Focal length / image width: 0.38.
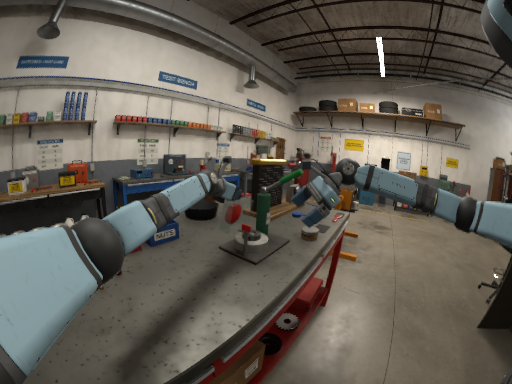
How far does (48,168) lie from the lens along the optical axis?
1.634 m

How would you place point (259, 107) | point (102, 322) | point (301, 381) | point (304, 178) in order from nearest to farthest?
point (102, 322) → point (301, 381) → point (259, 107) → point (304, 178)

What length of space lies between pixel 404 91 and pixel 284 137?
4.728m

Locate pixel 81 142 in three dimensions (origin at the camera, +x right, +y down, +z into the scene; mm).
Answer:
(-2562, -727, 2020)

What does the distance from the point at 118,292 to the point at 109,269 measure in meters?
0.303

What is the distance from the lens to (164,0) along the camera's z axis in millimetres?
2261

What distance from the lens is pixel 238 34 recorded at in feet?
13.314

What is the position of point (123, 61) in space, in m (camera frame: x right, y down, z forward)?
(-2.170, -2.137, 2.201)

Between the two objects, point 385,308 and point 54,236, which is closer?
point 54,236

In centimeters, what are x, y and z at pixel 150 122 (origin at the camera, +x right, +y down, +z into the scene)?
(-173.4, -114.2, 277.7)

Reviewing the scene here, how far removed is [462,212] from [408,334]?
144.4 cm

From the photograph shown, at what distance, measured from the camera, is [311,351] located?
1000mm

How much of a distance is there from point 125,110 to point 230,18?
3513 mm

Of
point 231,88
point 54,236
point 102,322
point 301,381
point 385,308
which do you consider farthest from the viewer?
point 231,88

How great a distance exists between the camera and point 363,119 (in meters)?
5.771

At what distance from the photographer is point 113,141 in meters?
2.458

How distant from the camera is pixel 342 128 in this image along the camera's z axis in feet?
20.650

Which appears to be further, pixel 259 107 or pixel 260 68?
pixel 259 107

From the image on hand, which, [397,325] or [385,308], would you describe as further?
[385,308]

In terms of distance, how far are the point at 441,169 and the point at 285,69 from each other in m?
6.457

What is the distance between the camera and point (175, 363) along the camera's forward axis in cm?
23.9

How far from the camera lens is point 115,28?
1.835 meters

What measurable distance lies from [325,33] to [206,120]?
12.696ft
